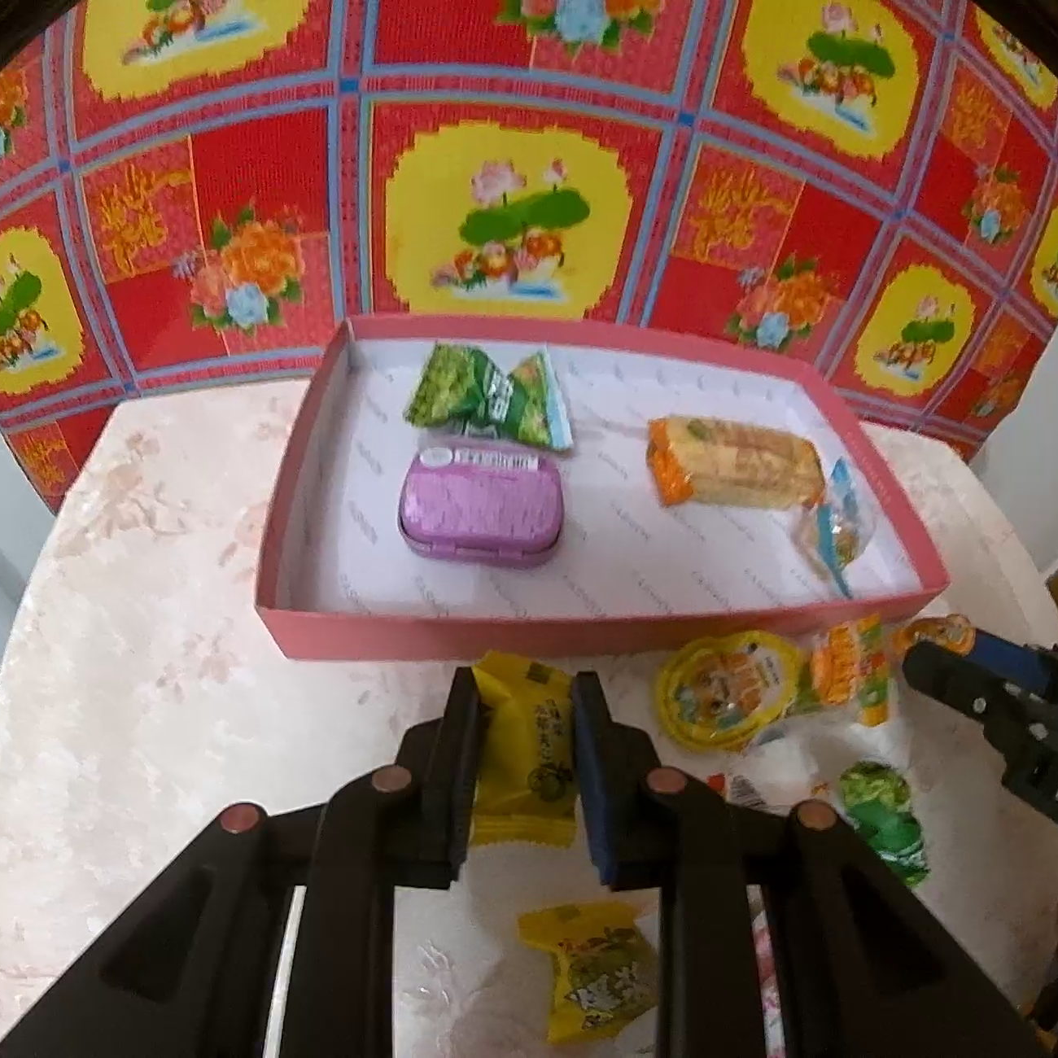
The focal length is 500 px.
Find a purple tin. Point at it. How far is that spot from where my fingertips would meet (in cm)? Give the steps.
Where the fingertips would meet: at (519, 684), depth ≈ 13.1 cm
Purple tin: at (489, 504), depth ≈ 17.5 cm
Forward = object depth - fingertip depth = 17.5 - 13.1 = 4.4 cm
Right of the fingertips ≈ -1.1 cm
Down from the fingertips ≈ -5.2 cm
Distance = sqrt(forward^2 + right^2 + down^2) = sqrt(4.4^2 + (-1.1)^2 + (-5.2)^2) = 6.9 cm
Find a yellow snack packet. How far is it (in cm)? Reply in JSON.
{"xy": [525, 798], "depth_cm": 9.7}
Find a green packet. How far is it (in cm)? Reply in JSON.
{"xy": [461, 391], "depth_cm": 20.1}
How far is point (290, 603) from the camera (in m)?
0.151
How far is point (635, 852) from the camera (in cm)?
6.6
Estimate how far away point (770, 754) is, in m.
0.148
